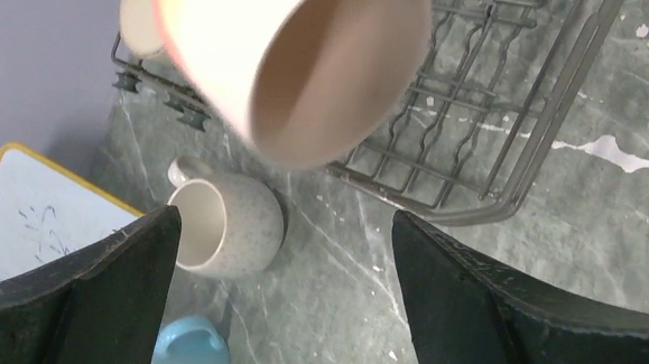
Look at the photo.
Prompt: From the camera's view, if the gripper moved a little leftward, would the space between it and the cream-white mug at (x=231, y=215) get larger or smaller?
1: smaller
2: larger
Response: 1: smaller

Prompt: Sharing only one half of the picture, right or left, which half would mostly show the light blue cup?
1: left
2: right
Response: 1: left

